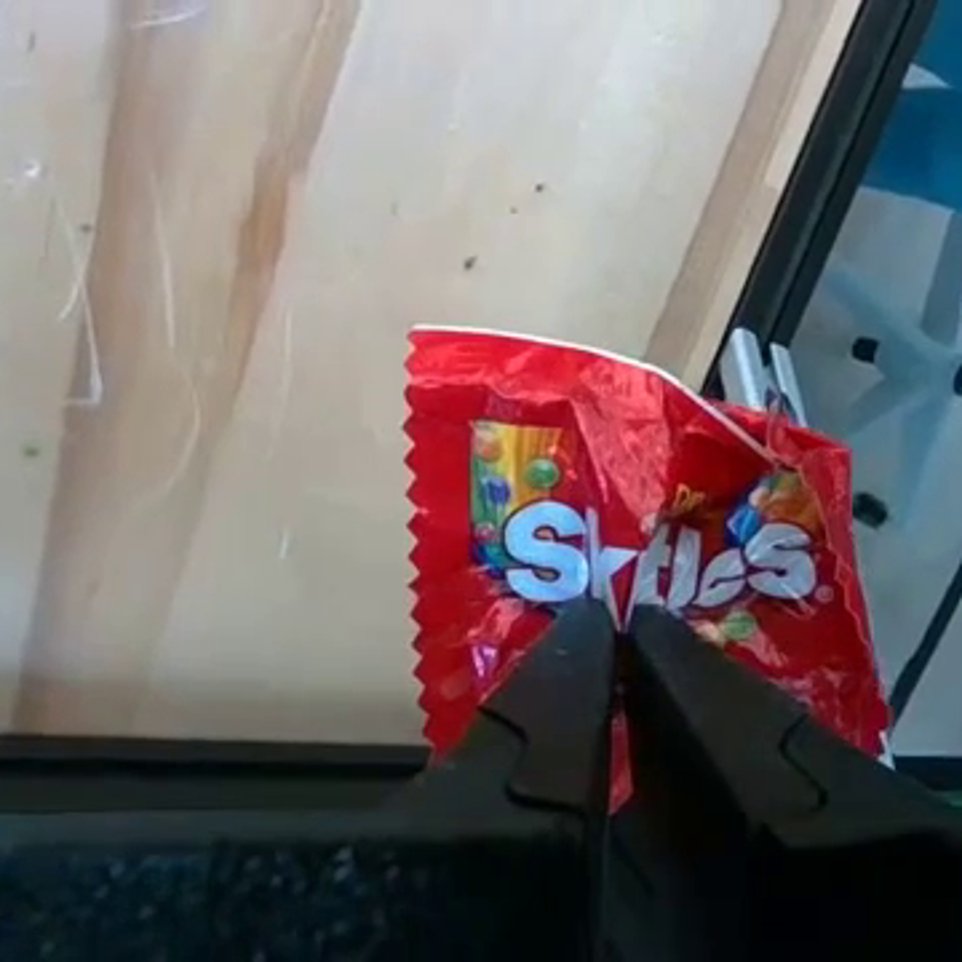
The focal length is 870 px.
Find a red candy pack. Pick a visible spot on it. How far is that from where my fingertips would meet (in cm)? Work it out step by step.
Where the fingertips would meet: pixel (619, 640), depth ≈ 11.0 cm
Red candy pack: pixel (623, 493), depth ≈ 10.4 cm
Ahead = object depth - fingertip depth = 10.4 - 11.0 = -0.6 cm
Right of the fingertips ≈ 0.0 cm
Down from the fingertips ≈ -1.9 cm
Straight-line distance = sqrt(ahead^2 + right^2 + down^2) = sqrt((-0.6)^2 + 0.0^2 + (-1.9)^2) = 2.0 cm
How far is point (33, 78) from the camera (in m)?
0.115
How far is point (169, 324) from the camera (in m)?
0.135
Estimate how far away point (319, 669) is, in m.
0.172
